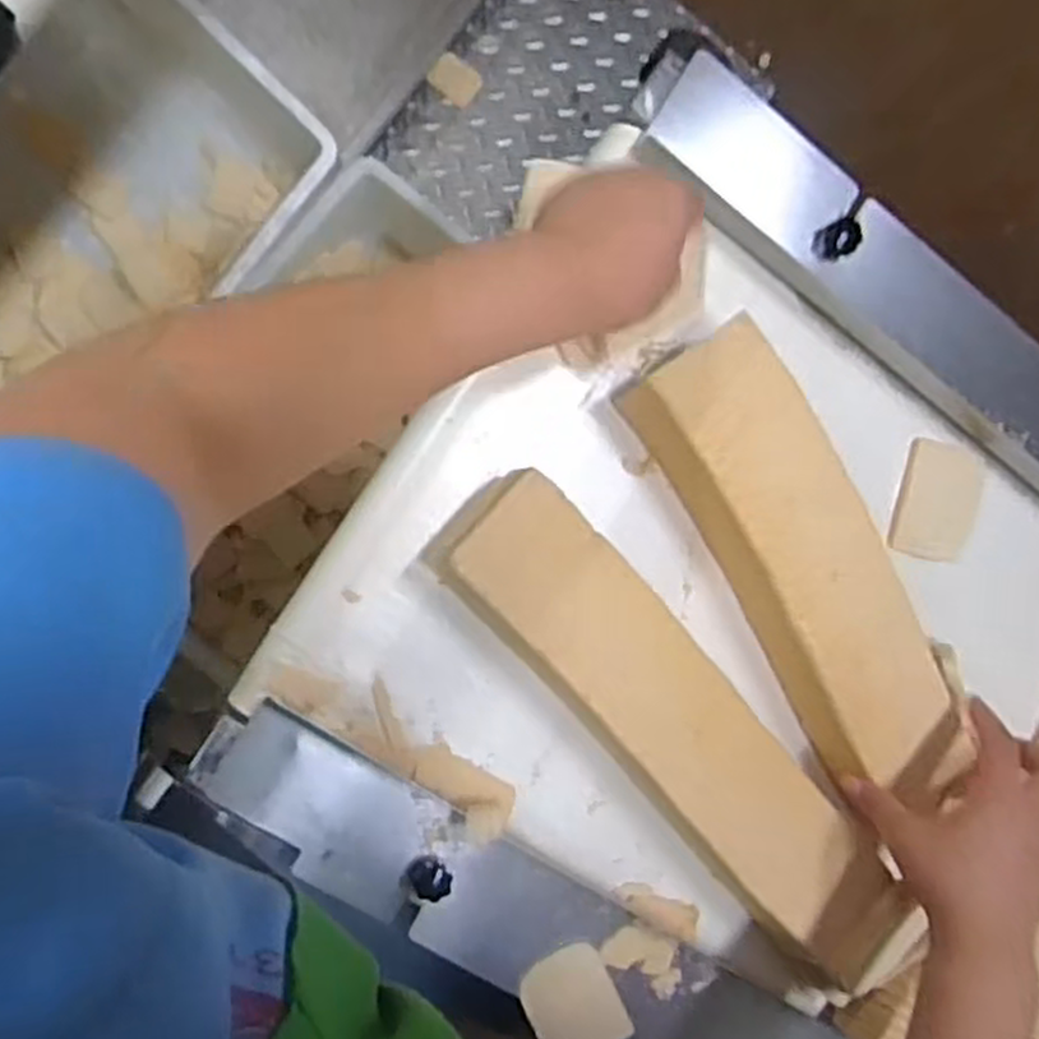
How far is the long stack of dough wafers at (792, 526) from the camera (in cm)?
60.1
